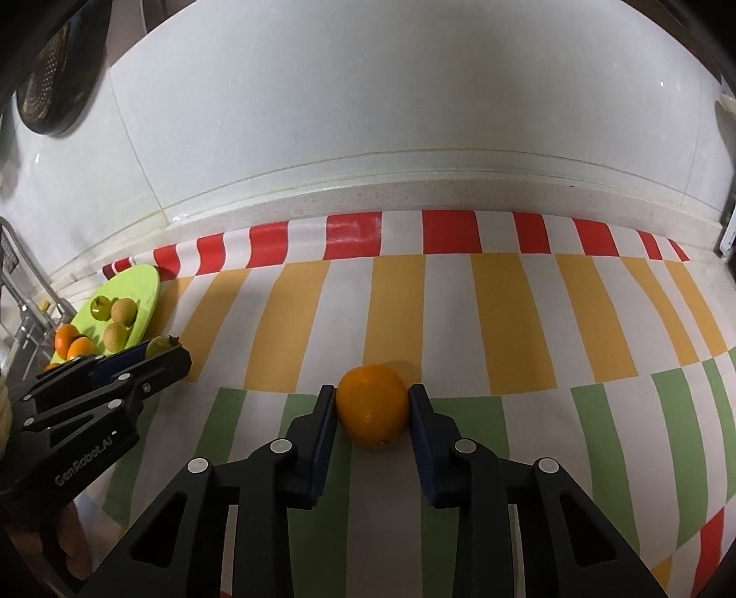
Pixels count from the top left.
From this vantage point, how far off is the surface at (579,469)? 9.1 cm
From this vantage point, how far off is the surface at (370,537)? 9.1 cm
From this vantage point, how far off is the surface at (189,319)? 19.4 cm
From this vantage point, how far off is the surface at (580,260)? 17.5 cm
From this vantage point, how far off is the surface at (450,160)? 18.9 cm
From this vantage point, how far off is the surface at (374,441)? 10.1 cm
